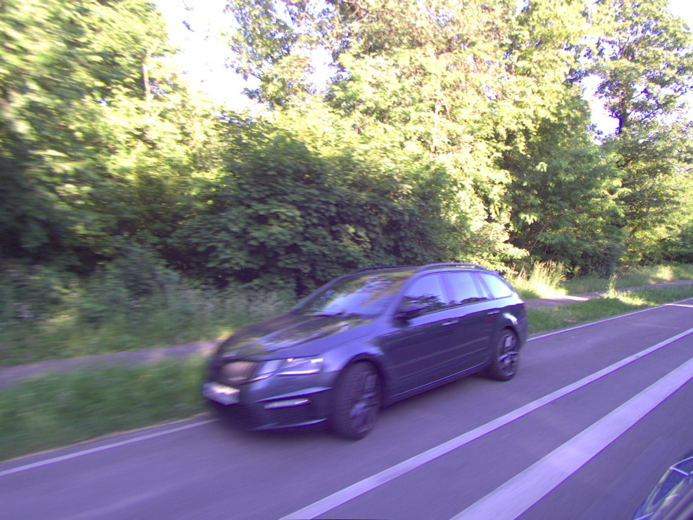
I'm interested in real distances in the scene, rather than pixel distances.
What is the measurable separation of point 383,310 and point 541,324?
6137 mm

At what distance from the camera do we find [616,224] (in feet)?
89.1

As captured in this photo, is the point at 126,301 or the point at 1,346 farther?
the point at 126,301

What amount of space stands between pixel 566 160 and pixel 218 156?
1587 cm

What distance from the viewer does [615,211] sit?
2812cm

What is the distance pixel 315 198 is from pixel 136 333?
4986mm

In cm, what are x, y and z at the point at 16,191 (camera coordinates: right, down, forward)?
(-603, -120, 772)

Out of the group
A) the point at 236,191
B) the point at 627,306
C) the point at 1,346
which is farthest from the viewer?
the point at 627,306

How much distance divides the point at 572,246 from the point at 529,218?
5140 mm

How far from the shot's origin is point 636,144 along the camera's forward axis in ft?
93.7

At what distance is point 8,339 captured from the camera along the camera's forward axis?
642 centimetres

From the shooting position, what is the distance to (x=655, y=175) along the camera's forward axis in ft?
96.8

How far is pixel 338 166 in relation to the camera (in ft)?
39.5

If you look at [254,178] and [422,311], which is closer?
[422,311]

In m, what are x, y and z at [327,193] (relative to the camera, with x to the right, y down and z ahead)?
(-0.49, -1.63, 10.86)

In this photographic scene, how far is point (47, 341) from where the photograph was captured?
6.75 meters

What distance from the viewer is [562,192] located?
2087cm

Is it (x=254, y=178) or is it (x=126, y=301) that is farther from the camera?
(x=254, y=178)

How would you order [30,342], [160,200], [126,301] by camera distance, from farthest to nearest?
[160,200] > [126,301] > [30,342]

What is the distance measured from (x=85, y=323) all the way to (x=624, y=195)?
1169 inches

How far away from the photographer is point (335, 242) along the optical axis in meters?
11.0

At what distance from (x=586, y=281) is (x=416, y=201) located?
13.1 m

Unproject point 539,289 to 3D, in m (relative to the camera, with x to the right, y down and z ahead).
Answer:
(8.05, 1.18, 18.18)
